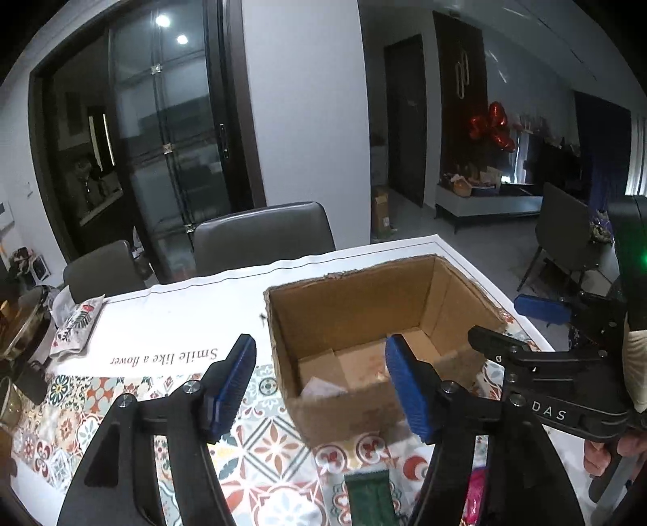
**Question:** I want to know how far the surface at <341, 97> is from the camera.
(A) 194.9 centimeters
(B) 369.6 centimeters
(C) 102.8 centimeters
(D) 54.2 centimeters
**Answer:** C

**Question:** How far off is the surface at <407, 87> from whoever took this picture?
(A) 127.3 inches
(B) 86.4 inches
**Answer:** B

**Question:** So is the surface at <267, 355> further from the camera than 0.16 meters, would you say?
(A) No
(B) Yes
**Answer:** B

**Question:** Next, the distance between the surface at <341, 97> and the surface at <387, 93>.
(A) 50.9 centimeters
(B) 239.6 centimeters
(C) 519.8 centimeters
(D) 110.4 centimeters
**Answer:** B

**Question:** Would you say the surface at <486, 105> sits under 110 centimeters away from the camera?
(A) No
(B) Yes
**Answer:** A

